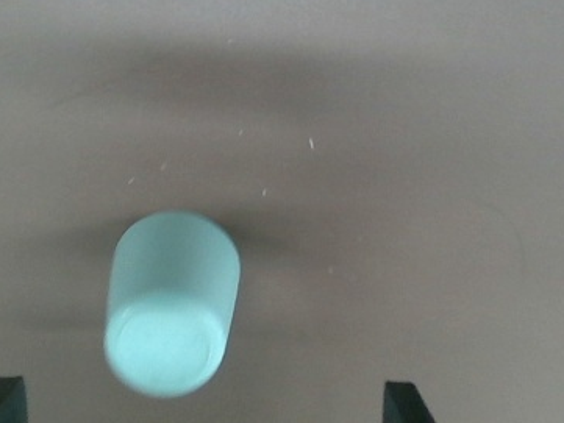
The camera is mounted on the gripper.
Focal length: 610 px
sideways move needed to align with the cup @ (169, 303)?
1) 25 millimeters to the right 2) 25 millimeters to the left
2

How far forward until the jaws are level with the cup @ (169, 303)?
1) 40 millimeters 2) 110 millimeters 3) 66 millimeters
2

